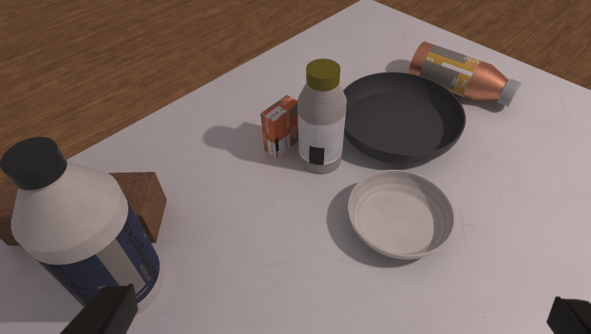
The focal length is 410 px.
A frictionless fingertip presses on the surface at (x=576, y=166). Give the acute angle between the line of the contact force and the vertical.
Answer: around 0°
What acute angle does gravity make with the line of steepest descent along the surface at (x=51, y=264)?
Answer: around 1°
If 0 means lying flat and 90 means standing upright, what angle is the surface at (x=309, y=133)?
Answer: around 90°
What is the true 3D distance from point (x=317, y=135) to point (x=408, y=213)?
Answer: around 11 cm
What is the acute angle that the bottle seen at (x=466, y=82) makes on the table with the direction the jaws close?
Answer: around 36°
